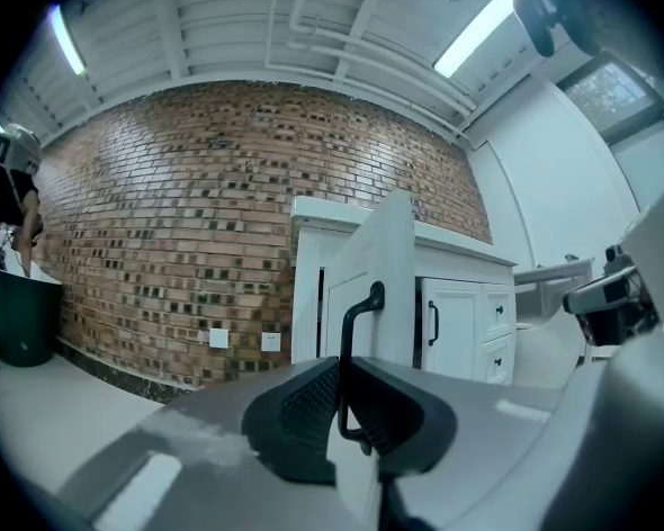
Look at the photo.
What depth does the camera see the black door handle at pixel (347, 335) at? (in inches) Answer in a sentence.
In this image, the depth of the black door handle at pixel (347, 335) is roughly 4.1 inches.
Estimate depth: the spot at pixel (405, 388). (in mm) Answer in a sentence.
In camera coordinates, the spot at pixel (405, 388) has a depth of 60 millimetres.
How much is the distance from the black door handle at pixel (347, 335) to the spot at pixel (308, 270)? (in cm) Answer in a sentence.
The segment joining the black door handle at pixel (347, 335) and the spot at pixel (308, 270) has a length of 26.5 centimetres.
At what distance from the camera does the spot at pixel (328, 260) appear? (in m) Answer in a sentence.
Relative to the camera, the spot at pixel (328, 260) sits at a depth of 0.375 metres.
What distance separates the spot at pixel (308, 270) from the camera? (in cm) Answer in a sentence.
The distance between the lens and the spot at pixel (308, 270) is 35.9 centimetres.
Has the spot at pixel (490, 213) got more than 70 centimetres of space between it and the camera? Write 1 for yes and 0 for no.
1
